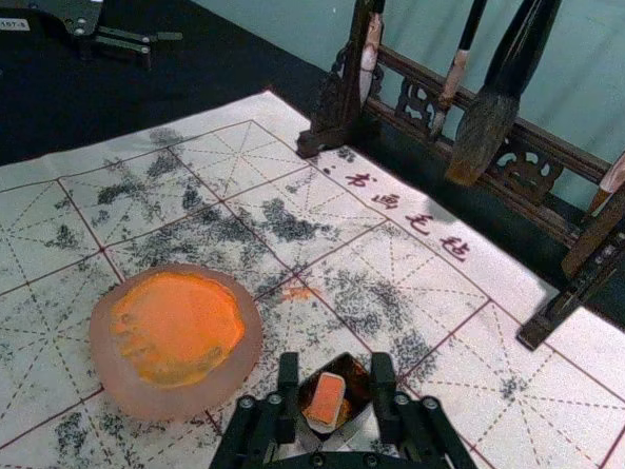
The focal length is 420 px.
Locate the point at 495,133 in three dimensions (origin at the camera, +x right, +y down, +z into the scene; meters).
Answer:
(0.116, -0.064, 0.261)

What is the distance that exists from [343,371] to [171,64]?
1.559 feet

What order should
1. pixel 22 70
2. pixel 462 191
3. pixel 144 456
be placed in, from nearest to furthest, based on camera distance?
pixel 144 456
pixel 462 191
pixel 22 70

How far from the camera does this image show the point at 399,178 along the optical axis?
1.282ft

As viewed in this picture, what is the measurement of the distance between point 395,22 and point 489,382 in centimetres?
38.2

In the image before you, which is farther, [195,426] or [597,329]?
[597,329]

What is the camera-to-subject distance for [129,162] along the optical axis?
0.375 meters

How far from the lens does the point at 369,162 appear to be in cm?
40.7

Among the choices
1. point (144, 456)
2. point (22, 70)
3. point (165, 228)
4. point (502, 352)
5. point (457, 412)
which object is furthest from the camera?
point (22, 70)

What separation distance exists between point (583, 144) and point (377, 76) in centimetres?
19.4

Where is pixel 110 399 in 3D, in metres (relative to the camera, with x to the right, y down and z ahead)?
(-0.110, 0.090, 0.224)

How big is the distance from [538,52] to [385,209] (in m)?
0.162

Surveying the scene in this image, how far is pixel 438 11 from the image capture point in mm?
413

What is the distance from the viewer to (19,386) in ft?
0.736

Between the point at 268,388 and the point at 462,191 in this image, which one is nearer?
the point at 268,388

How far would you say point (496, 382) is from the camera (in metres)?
0.248

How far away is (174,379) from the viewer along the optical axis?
218mm

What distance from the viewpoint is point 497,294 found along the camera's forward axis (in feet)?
0.976

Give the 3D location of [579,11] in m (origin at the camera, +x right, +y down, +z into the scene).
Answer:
(0.213, -0.178, 0.327)

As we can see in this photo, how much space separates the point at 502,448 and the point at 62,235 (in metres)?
0.319

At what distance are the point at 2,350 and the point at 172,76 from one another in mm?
374

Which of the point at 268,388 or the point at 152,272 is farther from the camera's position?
the point at 152,272

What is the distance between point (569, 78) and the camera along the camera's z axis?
0.351m
